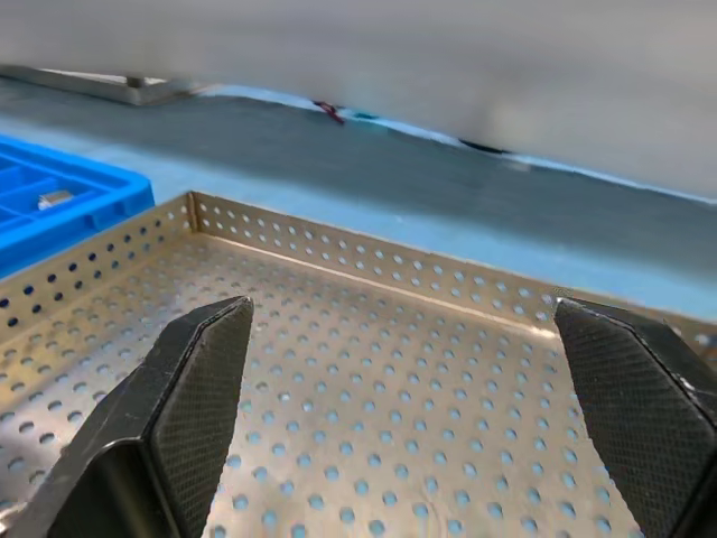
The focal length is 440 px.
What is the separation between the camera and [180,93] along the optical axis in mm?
810

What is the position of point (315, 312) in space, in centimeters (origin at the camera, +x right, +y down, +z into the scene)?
(-2.6, 3.1, 31.3)

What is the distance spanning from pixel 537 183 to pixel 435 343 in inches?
12.98

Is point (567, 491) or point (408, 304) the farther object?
point (408, 304)

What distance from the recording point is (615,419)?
7.8cm

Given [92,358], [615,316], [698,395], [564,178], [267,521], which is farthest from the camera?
[564,178]

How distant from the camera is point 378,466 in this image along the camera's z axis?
0.709 ft

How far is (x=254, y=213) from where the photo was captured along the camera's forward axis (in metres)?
0.361

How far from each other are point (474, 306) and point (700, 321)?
132 millimetres

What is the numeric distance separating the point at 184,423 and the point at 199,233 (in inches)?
13.74

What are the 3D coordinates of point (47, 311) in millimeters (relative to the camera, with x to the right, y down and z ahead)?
(-198, 28, 287)

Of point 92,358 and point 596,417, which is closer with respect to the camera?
point 596,417

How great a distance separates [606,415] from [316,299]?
9.98 inches

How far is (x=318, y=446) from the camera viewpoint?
22.5 centimetres

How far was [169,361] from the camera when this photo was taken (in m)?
0.069

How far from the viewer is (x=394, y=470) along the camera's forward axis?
0.708 ft

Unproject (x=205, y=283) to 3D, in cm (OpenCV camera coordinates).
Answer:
(-11.0, 1.1, 33.3)

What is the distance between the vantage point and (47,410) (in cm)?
23.2

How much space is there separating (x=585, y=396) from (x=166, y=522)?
0.079 m

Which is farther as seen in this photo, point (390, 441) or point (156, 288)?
point (156, 288)

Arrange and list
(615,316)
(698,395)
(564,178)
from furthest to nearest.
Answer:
(564,178) > (615,316) > (698,395)

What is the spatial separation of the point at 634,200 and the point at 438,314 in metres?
0.335

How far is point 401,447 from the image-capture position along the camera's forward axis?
0.740 ft
